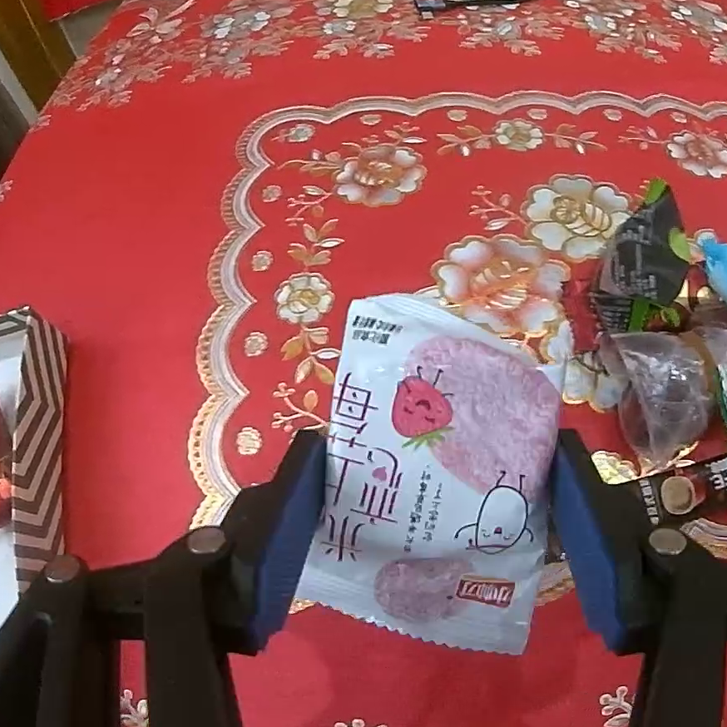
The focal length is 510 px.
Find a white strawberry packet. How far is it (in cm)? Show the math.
Position in the image: (430, 545)
Edges: (327, 453), (546, 490)
Span in pixels = sqrt((546 - 327)**2 + (490 - 453)**2) = 222 px
True span ~ 4.8 cm
Distance from the camera = focal length * true span / span in pixels = 510 * 4.8 / 222 = 11.0 cm
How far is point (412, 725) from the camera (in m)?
0.144
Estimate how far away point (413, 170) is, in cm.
26.4
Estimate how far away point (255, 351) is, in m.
0.216
